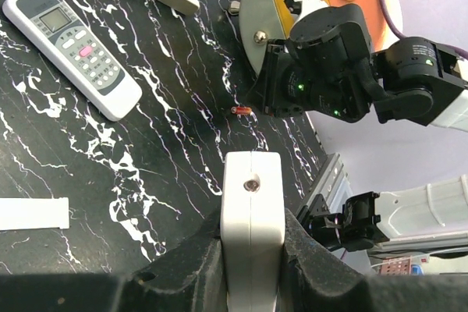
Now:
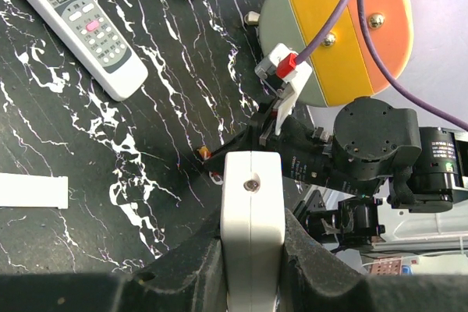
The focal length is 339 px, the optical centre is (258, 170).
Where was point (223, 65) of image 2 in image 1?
[217, 77]
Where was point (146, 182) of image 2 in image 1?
[145, 197]
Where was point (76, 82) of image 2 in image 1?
[73, 106]
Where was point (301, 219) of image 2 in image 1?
[303, 222]
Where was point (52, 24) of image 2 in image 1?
[47, 53]
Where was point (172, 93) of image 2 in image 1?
[168, 109]
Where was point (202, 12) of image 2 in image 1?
[194, 27]
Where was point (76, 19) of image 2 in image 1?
[70, 47]
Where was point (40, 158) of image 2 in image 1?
[40, 181]
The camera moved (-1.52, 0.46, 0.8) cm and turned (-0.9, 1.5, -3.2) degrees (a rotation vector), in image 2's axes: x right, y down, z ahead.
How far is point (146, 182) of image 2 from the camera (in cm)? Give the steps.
In image 1: (145, 197)
Lens distortion: small
Corrected for the turn = (145, 197) rotated by (0.9, -1.5, 3.2) degrees = (134, 185)
Parallax in x = 134 - 146 = -12 px
Pixels from centre = 134 - 258 = -124 px
Depth = (focal length · move right - pixels from centre · move ahead) / parallax = (339 · (-1.52) - (-124) · 0.8) / (-12) = (-515.28 - (-99.2)) / (-12) = -416.08 / (-12) = 34.7 cm
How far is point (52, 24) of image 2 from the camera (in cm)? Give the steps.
In image 1: (47, 53)
Lens distortion: small
Corrected for the turn = (47, 53) rotated by (0.9, -1.5, 3.2) degrees = (40, 33)
Parallax in x = 40 - 52 = -12 px
Pixels from centre = 40 - 258 = -218 px
Depth = (focal length · move right - pixels from centre · move ahead) / parallax = (339 · (-1.52) - (-218) · 0.8) / (-12) = (-515.28 - (-174.4)) / (-12) = -340.88 / (-12) = 28.4 cm
